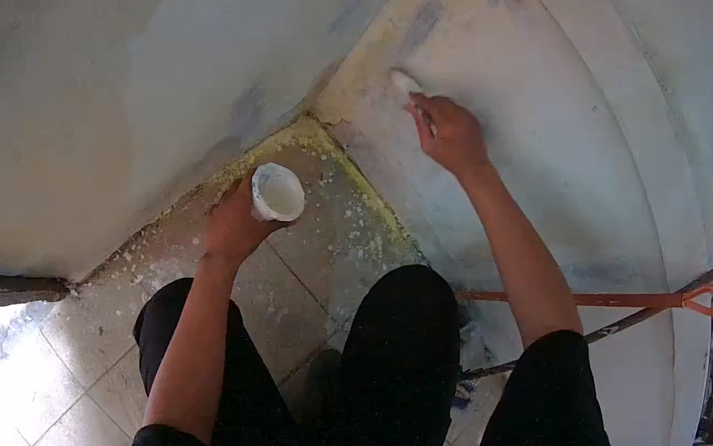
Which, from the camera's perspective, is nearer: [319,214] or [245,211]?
[245,211]

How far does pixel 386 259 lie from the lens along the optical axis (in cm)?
93.1

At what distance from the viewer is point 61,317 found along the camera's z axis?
536mm

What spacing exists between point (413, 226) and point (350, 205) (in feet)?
0.60

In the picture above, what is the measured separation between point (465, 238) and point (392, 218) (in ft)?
0.77

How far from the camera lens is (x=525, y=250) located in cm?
39.6

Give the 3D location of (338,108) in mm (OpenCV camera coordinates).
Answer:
(-40, -285, 800)

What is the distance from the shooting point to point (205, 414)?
0.32 meters

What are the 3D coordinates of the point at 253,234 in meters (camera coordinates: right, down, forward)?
(-0.153, 0.016, 0.485)

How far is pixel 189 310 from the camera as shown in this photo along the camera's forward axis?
380mm

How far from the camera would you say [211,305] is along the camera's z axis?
393 millimetres

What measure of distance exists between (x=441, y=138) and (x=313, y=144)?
510 millimetres

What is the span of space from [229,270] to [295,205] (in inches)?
5.54

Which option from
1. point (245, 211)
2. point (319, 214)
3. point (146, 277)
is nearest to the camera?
point (245, 211)

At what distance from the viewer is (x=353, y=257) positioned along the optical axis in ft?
2.91

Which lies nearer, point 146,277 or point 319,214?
point 146,277

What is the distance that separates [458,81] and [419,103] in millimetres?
106

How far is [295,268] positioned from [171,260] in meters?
0.30

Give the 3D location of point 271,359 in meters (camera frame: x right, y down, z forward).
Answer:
(-0.200, 0.327, 0.737)

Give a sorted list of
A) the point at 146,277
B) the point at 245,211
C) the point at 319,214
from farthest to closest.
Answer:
the point at 319,214, the point at 146,277, the point at 245,211

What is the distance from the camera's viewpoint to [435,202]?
2.578 ft

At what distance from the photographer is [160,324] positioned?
1.416ft
